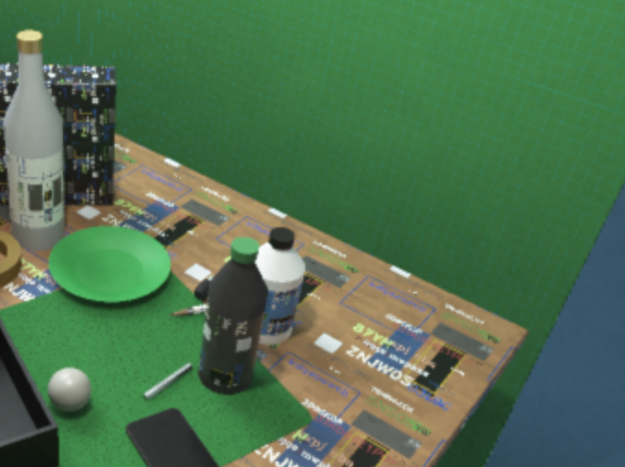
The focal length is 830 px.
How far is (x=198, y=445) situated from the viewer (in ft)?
2.892

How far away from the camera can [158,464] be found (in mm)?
850

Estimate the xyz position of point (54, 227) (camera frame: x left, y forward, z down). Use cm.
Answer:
(35.6, 111.0, -0.9)

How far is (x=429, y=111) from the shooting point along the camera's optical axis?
1273 millimetres

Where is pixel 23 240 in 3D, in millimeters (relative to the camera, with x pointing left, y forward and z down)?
(401, 1106, 8)

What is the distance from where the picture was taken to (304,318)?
1.100 m

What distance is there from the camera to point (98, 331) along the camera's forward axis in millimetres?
1007

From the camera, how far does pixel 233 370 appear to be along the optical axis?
3.079ft

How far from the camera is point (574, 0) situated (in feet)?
3.654

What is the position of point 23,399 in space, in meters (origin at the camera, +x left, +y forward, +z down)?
(0.323, 0.882, 0.187)

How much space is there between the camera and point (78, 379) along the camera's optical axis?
0.875 m

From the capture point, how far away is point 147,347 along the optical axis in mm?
999
